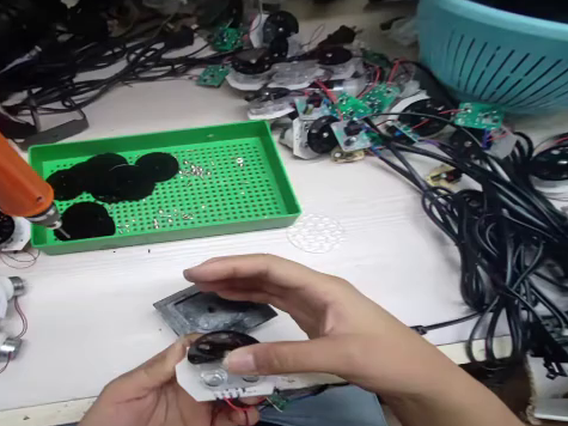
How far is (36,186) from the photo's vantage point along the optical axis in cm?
20.0

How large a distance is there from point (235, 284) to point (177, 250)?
12.1 cm

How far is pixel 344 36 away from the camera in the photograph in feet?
1.804

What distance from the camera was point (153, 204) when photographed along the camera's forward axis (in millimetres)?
370

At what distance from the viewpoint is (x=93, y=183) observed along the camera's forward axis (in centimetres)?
36.5

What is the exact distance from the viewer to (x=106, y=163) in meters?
0.379

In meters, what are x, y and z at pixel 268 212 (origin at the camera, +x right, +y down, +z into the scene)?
(-0.016, 0.000, 0.387)

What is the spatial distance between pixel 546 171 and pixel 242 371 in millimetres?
404

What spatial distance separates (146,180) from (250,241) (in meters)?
0.132

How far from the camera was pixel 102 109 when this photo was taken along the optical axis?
44.4 cm

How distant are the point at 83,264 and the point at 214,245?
128 mm

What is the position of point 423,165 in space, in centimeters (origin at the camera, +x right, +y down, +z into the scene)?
(13.5, -6.0, 45.5)

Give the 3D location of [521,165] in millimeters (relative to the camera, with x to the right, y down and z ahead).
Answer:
(231, -58, 480)

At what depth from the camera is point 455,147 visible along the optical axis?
0.465 meters

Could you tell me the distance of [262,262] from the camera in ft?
0.706

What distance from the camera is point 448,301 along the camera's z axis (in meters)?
0.374

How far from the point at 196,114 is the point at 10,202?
1.028ft
